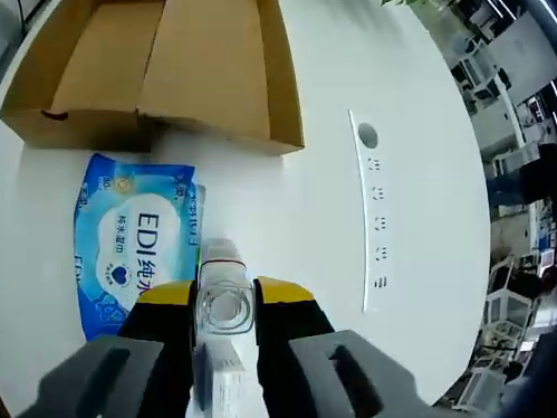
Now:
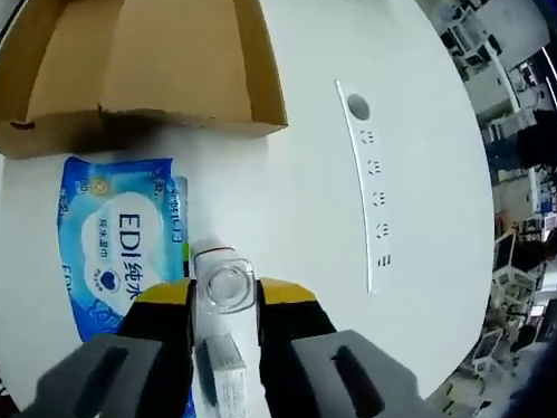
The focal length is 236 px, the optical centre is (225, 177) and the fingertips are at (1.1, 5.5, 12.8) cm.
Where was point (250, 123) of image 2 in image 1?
[269, 141]
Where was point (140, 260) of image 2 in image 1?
[154, 259]
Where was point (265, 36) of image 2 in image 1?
[288, 60]
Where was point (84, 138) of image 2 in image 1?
[109, 136]
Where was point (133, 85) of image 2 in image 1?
[169, 94]
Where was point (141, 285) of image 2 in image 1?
[151, 282]
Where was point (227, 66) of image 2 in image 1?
[253, 86]
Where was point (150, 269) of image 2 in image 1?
[162, 268]
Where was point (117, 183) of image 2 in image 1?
[140, 184]
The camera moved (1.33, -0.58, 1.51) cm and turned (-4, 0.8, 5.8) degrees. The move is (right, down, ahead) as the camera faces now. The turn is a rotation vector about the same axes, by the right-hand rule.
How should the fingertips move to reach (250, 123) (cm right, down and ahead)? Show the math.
Match in image 1: (269, 141)
Lens distortion: too large to triangulate
Depth by eye ≈ 19.7 cm
Right of the camera = (x - centre x) · depth / focal length = (250 - 225) · 19.7 / 236 = 2.1 cm
Down from the camera = (y - centre y) · depth / focal length = (123 - 177) · 19.7 / 236 = -4.5 cm
Offset = (right, down, depth) - fingertips = (2.1, -4.5, 19.7) - (1.1, 5.5, 12.8) = (1.0, -10.0, 6.9) cm
If I closed now, would that point be between the fingertips? no
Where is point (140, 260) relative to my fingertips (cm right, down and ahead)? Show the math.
Match in image 1: (154, 259)
Lens distortion: too large to triangulate
Depth by eye ≈ 17.7 cm
Right of the camera ≈ -7.0 cm
Down from the camera ≈ 6.9 cm
Offset = (right, down, depth) - fingertips = (-7.0, 6.9, 17.7) - (1.1, 5.5, 12.8) = (-8.1, 1.4, 4.9) cm
If I closed now, would that point be between the fingertips? no
